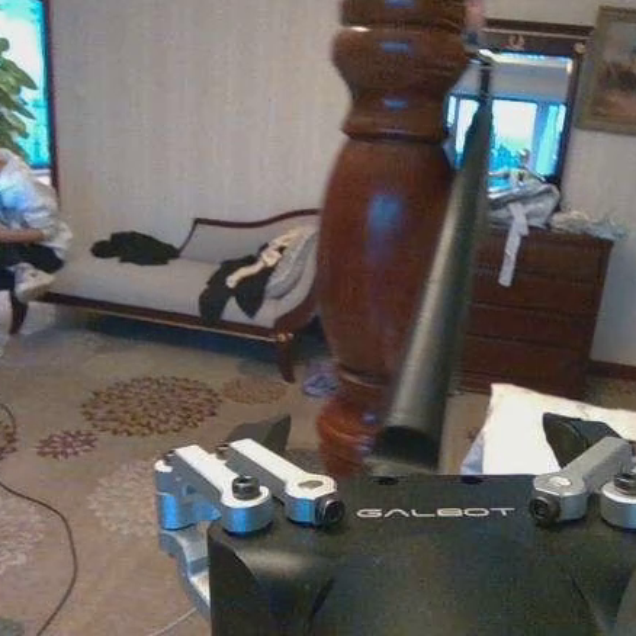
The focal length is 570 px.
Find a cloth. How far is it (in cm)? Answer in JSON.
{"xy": [134, 247], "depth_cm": 348.5}
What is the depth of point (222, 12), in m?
3.249
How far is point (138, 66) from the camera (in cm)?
339.8
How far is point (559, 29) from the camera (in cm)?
297.7
